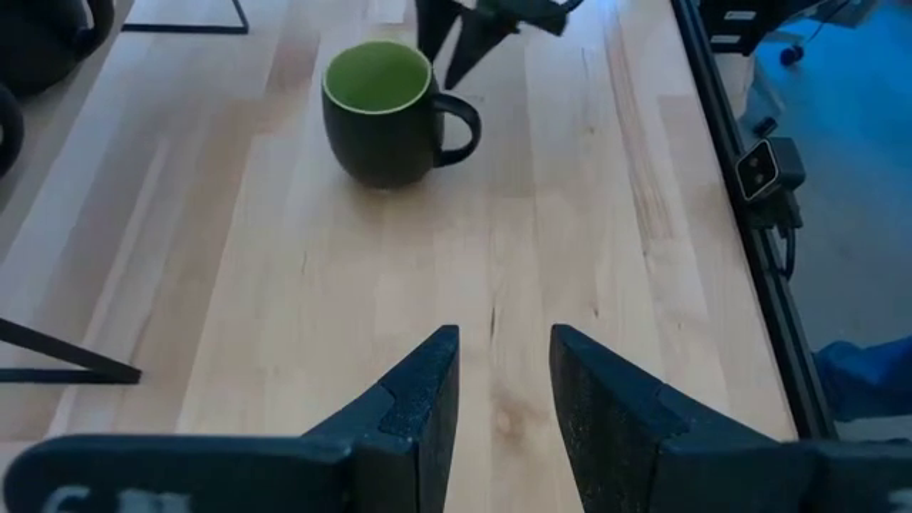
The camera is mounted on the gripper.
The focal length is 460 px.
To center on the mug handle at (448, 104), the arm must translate left.
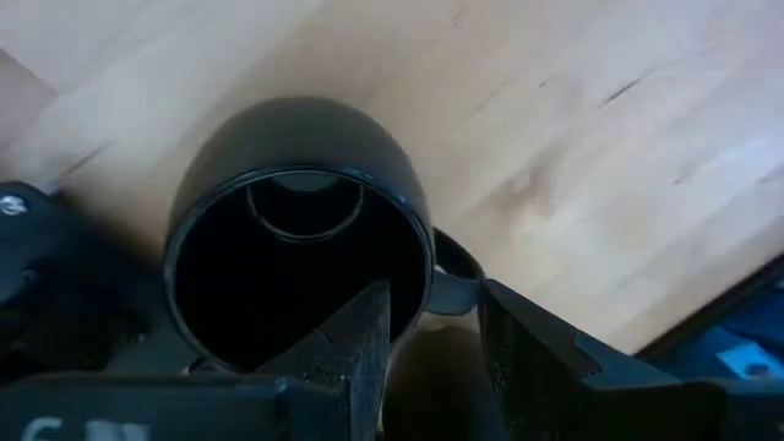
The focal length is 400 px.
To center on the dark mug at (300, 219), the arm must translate left.
